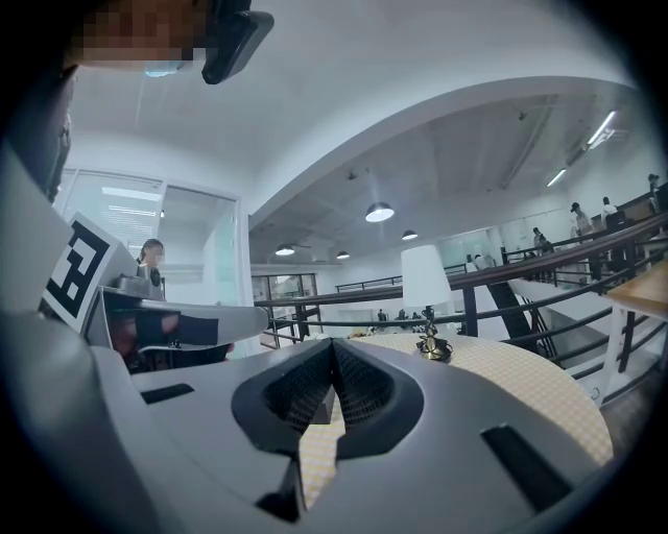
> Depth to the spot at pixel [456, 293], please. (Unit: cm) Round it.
420
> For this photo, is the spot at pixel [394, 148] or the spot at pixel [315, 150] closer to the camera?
spot at pixel [315, 150]
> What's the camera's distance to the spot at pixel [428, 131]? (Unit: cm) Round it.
200
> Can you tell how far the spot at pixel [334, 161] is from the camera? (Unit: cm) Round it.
126
